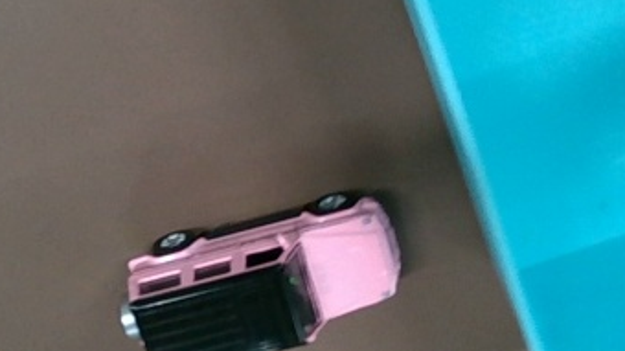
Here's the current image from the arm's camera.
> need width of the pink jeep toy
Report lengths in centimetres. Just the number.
5.9
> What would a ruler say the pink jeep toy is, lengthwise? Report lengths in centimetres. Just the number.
12.2
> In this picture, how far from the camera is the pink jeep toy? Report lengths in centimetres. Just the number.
29.4
